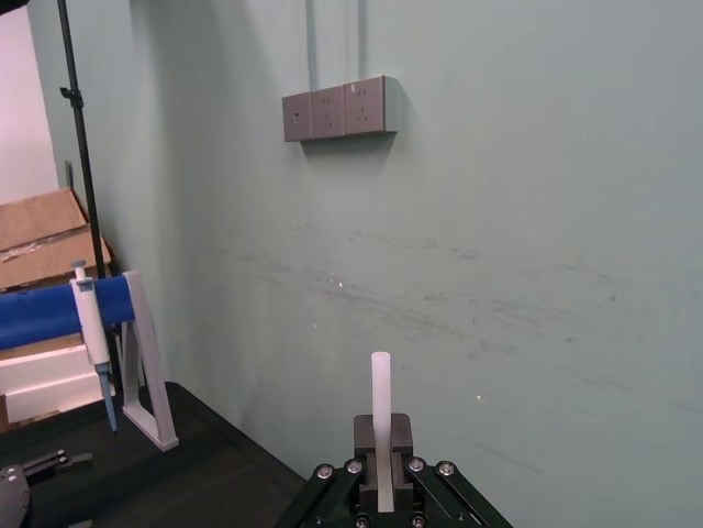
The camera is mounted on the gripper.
Operator: Distance from camera to the spot at pixel <628, 510> minus distance to the spot at pixel <631, 102>: what is it?
Robot: 7.7 centimeters
Operator: depth from camera for the spot at pixel <379, 157>
Robot: 76.3 centimeters
Operator: Depth reading at the spot at pixel <105, 253>?
Robot: 177.1 centimeters
Operator: How much distance separates the camera from the spot at pixel <138, 362>?
Robot: 74.4 centimeters
Operator: The spot at pixel <199, 106> vs the spot at pixel <97, 320>: how much deeper into the scene is the first?
Robot: 55.8 centimeters
Operator: Roughly how far is the spot at pixel <379, 157> from the spot at pixel <628, 510> in the actual scene?
Robot: 64.1 centimeters
Operator: In the actual world, the spot at pixel <199, 106> is how far from the spot at pixel <105, 253>?
Robot: 94.3 centimeters
